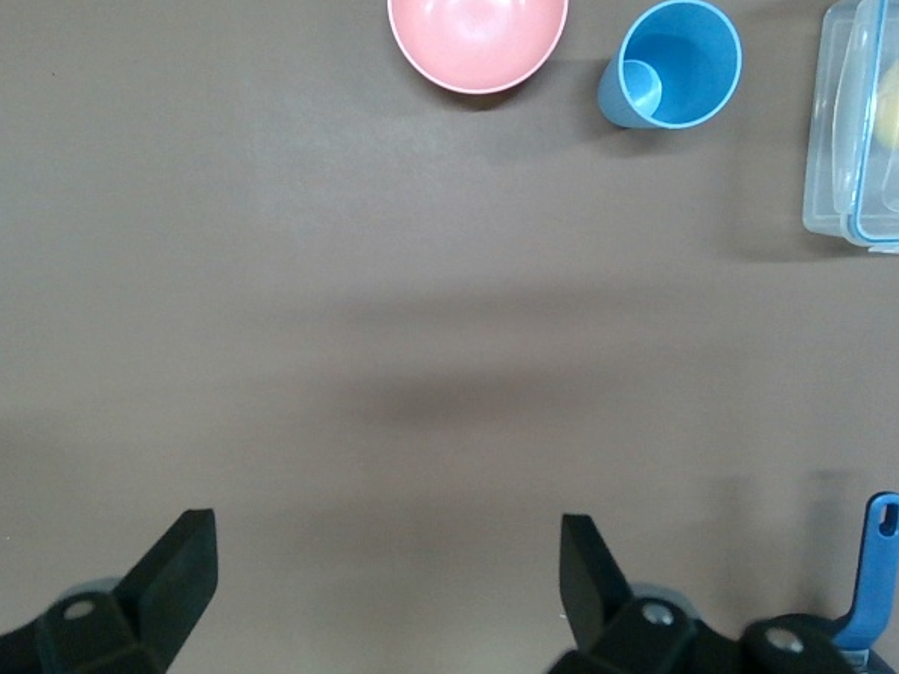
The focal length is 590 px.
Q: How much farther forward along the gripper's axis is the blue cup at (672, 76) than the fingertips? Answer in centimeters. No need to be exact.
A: approximately 33 centimeters
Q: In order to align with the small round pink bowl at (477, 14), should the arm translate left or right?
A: right
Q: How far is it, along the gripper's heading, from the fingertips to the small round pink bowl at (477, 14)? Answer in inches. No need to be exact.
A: approximately 13 inches
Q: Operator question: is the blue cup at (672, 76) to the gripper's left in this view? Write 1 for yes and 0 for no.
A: 0
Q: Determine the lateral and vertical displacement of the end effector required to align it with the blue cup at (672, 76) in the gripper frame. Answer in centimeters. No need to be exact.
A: right: 21 centimeters and up: 21 centimeters
